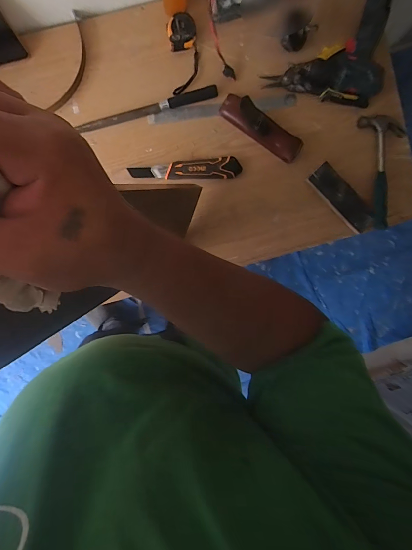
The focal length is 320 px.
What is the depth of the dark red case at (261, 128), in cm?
68.3
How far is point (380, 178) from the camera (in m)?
0.699
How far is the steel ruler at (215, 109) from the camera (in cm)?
70.4
